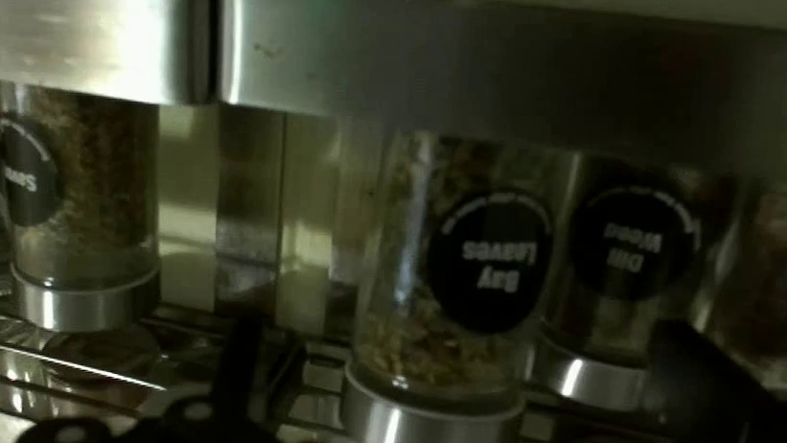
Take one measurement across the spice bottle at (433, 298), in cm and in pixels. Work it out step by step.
Real size ≈ 3.8 cm
Edges: (362, 286), (530, 316)
Size in pixels = √((530 − 362)² + (316 − 286)²) = 171 px
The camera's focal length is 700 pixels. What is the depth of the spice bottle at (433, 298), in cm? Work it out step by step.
Distance from the camera = focal length × real size ÷ size in pixels = 700 × 3.8 ÷ 171 = 15.6 cm
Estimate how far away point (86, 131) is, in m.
0.18
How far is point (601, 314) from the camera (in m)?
0.18
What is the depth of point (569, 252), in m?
0.18
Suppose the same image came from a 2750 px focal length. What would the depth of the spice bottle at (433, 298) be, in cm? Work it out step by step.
Distance from the camera = focal length × real size ÷ size in pixels = 2750 × 3.8 ÷ 171 = 61.1 cm
